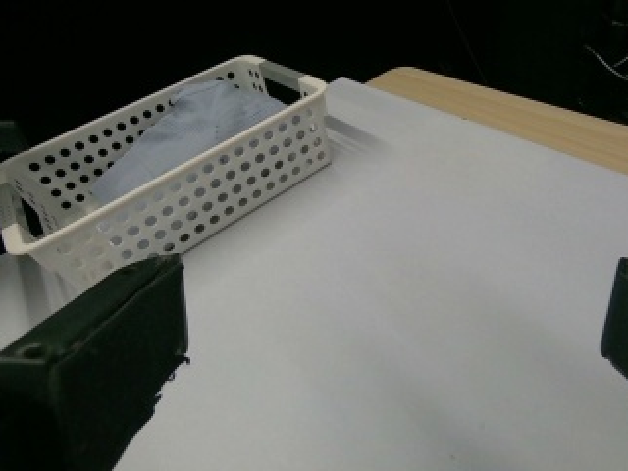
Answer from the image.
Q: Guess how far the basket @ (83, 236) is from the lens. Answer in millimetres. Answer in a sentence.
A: In this image, the depth of the basket @ (83, 236) is roughly 292 millimetres.
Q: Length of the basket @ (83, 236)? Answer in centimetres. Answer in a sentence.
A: The estimate for the length of the basket @ (83, 236) is 25.7 centimetres.
